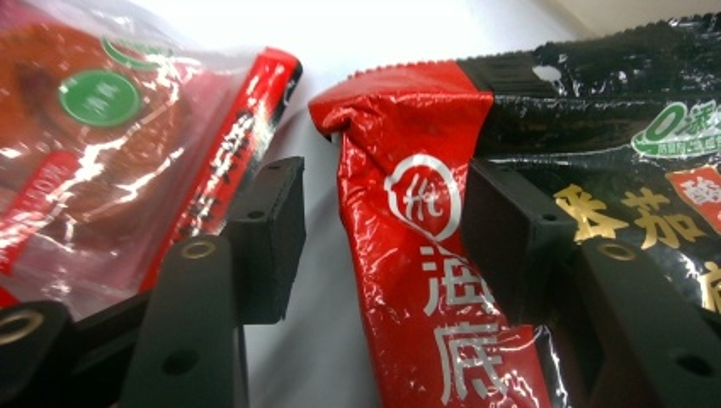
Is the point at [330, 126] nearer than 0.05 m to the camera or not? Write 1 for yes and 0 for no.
0
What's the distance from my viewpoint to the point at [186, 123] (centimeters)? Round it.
10 cm
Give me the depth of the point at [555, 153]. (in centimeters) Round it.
12 cm
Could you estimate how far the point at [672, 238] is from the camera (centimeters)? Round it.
11 cm
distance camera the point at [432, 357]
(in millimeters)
86 mm
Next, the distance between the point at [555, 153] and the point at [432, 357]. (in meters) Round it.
0.08 m
